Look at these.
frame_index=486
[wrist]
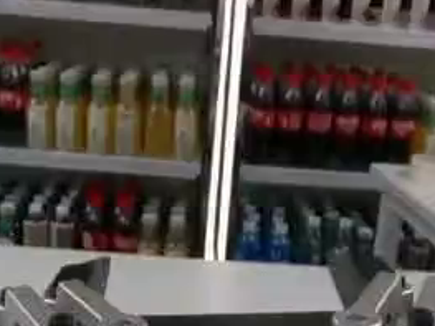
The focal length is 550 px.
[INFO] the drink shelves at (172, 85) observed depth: 1.4 m
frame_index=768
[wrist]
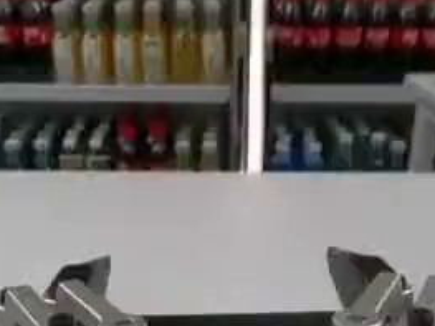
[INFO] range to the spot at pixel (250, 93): 1.2 m
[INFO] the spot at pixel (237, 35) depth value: 1.2 m
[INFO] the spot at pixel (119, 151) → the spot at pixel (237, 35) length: 0.4 m
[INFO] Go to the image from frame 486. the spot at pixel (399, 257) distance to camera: 1.4 m
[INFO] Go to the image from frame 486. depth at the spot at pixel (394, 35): 1.3 m
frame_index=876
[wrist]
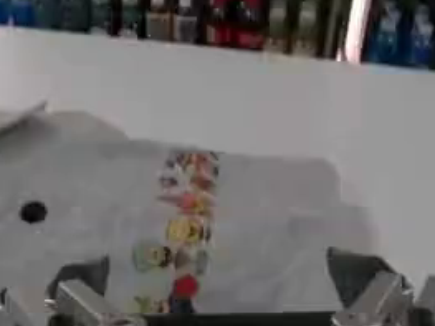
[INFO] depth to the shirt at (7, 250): 0.3 m
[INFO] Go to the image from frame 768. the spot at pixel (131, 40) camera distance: 1.3 m
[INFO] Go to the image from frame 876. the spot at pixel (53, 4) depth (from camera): 1.3 m
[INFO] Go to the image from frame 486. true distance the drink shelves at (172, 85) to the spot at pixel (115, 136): 0.2 m
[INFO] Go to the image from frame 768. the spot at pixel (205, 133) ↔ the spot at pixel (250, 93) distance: 0.3 m
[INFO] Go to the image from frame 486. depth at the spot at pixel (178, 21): 1.3 m
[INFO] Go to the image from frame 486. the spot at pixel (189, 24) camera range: 1.3 m
